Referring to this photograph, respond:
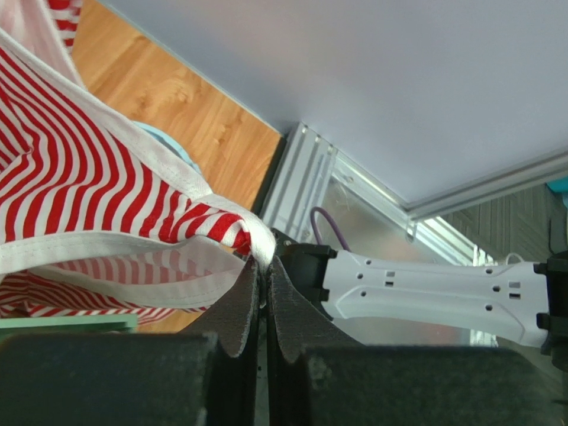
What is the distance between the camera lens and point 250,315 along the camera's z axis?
0.09 metres

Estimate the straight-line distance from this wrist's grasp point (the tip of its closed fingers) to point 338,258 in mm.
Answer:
272

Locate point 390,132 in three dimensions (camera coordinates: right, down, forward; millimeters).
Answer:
(174, -132, 642)

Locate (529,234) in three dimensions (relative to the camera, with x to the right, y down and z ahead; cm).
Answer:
(177.0, 15.6, 283.8)

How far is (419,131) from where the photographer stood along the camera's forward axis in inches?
24.36

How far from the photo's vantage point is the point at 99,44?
50.6 centimetres

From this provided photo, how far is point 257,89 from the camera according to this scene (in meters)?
0.64

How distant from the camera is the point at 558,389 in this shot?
2.45 meters

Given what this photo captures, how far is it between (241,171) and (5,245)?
42.8 centimetres

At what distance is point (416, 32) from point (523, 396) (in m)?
0.53

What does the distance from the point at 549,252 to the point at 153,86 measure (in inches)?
127.96

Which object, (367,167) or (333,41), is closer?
(333,41)

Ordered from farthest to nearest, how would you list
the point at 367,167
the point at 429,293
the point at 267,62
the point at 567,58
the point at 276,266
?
the point at 367,167, the point at 267,62, the point at 567,58, the point at 429,293, the point at 276,266

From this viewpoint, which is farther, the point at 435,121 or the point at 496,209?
the point at 496,209

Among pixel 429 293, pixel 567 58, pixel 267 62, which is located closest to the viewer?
pixel 429 293

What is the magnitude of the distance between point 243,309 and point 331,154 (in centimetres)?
62.9

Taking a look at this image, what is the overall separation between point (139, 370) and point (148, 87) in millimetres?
563

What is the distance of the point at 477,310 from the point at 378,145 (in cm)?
39.1

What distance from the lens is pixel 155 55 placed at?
55.1cm

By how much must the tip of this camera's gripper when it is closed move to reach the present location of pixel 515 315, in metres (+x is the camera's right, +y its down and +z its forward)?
(0.199, 0.064, 0.176)

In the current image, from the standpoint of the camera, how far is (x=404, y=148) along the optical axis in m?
0.66

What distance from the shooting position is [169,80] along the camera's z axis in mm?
553

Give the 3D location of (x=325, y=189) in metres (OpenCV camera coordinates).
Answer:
(0.071, -0.040, 0.667)

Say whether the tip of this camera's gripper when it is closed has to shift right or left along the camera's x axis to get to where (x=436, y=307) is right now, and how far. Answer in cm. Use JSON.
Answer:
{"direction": "right", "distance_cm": 14.6}

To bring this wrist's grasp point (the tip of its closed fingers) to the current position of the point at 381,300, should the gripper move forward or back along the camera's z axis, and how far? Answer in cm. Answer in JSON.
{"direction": "forward", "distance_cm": 22.7}

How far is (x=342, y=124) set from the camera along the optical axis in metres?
0.66

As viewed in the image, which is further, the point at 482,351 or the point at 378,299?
the point at 378,299
